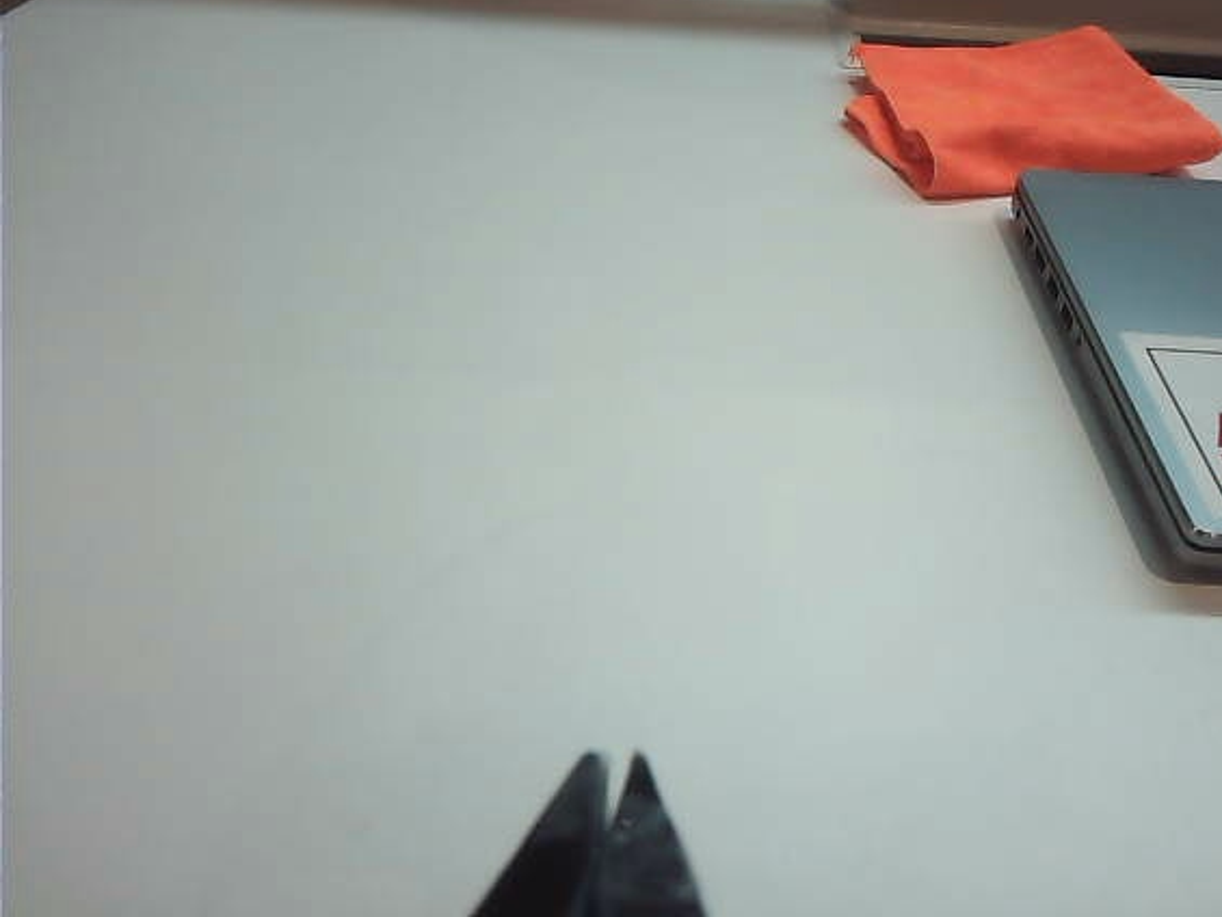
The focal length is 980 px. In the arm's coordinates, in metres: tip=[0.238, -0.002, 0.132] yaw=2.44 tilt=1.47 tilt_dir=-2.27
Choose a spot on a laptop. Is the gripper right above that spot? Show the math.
Laptop: pixel (1218, 306)
Going straight down, the gripper lands: below the image
Error right in the image ≈ 0.195 m
Error up in the image ≈ 0.263 m
Image right, in the arm's axes = (cos(yaw), sin(yaw)) = (cos(2.44), sin(2.44)) = (-0.764, 0.645)
Image up, in the arm's axes = (-sin(yaw), cos(yaw)) = (-0.645, -0.764)
Move = error right × image right + error up × image up = 0.195 × (-0.764, 0.645) + 0.263 × (-0.645, -0.764) = (-0.319, -0.075) m
Goal = tip + move = (0.238, -0.002) + (-0.319, -0.075) = (-0.081, -0.077) m
Distance to move = √((-0.319)² + (-0.075)²) = 0.328 m
Lined up (within 0.02 m)? 0.328 ≥ 0.02, so no
